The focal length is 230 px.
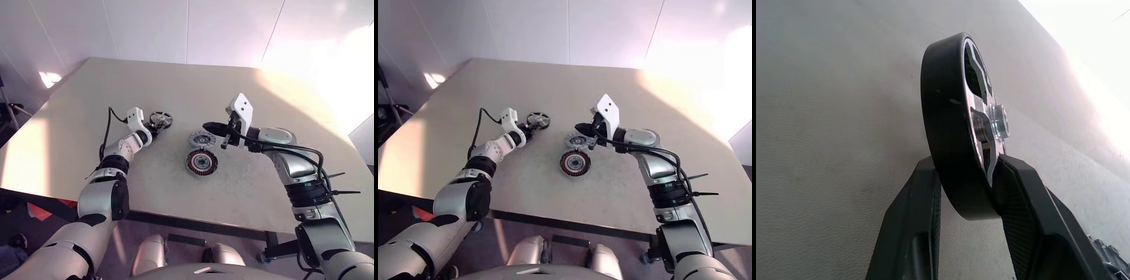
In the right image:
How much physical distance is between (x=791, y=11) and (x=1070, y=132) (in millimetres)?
314

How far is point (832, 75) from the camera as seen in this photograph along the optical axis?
0.367ft

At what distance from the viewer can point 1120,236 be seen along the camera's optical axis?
0.808 feet

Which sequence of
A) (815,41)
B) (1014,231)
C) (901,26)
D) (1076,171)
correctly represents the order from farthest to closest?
1. (1076,171)
2. (901,26)
3. (815,41)
4. (1014,231)

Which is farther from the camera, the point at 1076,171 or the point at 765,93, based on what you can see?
the point at 1076,171

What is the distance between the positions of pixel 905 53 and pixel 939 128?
0.346 ft

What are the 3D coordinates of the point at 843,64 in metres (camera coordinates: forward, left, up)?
(0.119, 0.053, 0.040)

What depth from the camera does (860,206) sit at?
3.60 inches

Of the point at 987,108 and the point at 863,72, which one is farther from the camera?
the point at 863,72

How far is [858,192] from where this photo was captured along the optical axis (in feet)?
0.307

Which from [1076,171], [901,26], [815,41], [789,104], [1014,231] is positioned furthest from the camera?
[1076,171]

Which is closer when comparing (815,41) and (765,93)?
(765,93)

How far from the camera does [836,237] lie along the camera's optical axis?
8.1cm

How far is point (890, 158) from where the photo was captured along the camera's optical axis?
110mm

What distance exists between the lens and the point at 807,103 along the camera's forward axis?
0.098 m

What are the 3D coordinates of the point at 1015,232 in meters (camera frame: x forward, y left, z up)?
(0.070, -0.022, -0.028)

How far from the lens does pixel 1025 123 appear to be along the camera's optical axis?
22.6cm

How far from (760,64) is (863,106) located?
0.144 feet

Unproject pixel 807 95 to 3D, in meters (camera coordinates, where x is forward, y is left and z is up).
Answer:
(0.099, 0.060, 0.020)

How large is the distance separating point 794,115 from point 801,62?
3.0cm

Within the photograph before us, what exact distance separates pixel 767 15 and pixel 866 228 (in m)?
0.108

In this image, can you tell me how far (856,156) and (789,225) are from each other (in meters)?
0.036

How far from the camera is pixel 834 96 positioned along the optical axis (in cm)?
10.7
